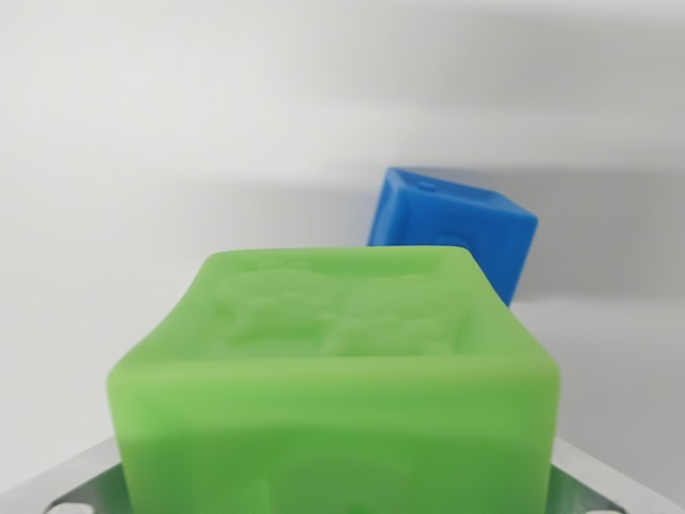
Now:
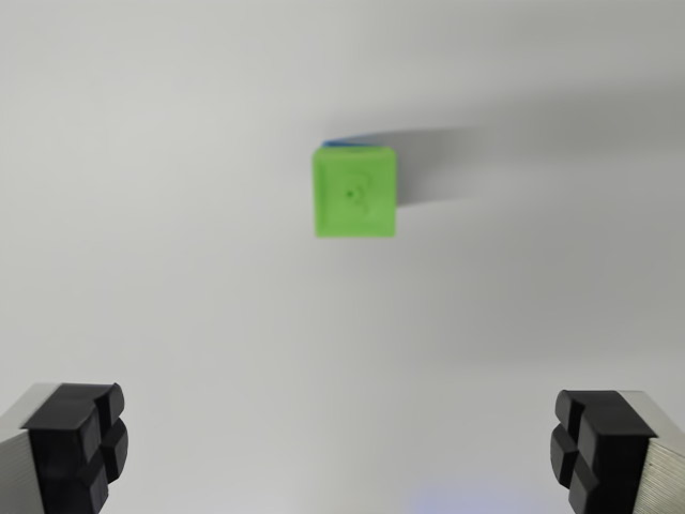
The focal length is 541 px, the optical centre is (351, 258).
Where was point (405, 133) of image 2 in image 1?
[536, 176]
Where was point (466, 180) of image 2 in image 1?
[622, 273]
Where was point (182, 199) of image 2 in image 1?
[114, 229]
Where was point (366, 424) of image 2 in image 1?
out of view
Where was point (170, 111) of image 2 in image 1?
[113, 67]
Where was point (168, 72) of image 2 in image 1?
out of view
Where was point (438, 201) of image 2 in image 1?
[566, 302]
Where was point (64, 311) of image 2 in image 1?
out of view
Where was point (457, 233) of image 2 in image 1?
[586, 359]
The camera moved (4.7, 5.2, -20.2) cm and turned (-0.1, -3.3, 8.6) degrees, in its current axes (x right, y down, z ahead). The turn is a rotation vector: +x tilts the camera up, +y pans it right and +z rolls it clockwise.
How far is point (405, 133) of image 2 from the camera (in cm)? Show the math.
Same point in image 1: (536, 176)
Lens distortion: small
Corrected for the turn = (536, 176) rotated by (0.1, 3.3, -8.6) degrees = (557, 144)
Parallax in x = 557 - 405 = 152 px
Pixels from centre = 557 - 351 = 206 px
Depth = (focal length · move right - pixels from centre · move ahead) / parallax = (541 · 4.7 - 206 · (-20.2)) / 152 = (2542.7 - (-4161.2)) / 152 = 6703.9 / 152 = 44.1 cm
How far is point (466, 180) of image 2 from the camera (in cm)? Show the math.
Same point in image 1: (622, 273)
Lens distortion: small
Corrected for the turn = (622, 273) rotated by (0.1, 3.3, -8.6) degrees = (661, 228)
Parallax in x = 661 - 466 = 195 px
Pixels from centre = 661 - 351 = 310 px
Depth = (focal length · move right - pixels from centre · move ahead) / parallax = (541 · 4.7 - 310 · (-20.2)) / 195 = (2542.7 - (-6262)) / 195 = 8804.7 / 195 = 45.2 cm
